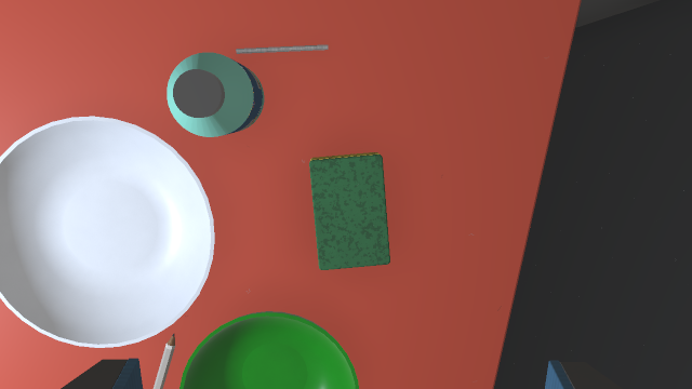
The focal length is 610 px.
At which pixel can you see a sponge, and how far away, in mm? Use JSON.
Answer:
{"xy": [349, 211], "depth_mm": 489}

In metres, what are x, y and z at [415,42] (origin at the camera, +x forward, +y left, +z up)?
(0.504, -0.058, 0.125)

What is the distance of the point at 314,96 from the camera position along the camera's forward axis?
508 millimetres

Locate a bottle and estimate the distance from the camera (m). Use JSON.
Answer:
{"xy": [214, 95], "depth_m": 0.380}

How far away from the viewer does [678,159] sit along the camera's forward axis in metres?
0.600

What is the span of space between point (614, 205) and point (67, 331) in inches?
23.13

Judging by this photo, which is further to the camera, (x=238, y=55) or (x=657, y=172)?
(x=657, y=172)

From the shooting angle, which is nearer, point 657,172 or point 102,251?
point 102,251

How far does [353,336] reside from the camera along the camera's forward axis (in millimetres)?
537

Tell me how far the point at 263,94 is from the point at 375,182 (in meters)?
0.117

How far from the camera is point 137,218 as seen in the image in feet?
1.683

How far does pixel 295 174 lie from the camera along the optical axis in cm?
51.6

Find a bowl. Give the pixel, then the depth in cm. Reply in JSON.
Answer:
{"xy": [269, 356], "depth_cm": 53.3}

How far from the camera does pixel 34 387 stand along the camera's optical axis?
0.534 m

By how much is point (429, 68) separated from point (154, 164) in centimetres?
24.0

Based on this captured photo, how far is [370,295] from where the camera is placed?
1.748 ft

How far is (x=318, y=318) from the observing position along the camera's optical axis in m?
0.534

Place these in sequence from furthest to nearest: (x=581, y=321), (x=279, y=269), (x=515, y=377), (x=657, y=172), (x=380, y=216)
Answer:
1. (x=515, y=377)
2. (x=581, y=321)
3. (x=657, y=172)
4. (x=279, y=269)
5. (x=380, y=216)

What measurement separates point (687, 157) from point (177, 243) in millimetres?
481

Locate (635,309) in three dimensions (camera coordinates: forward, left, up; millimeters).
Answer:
(630, -298, -119)
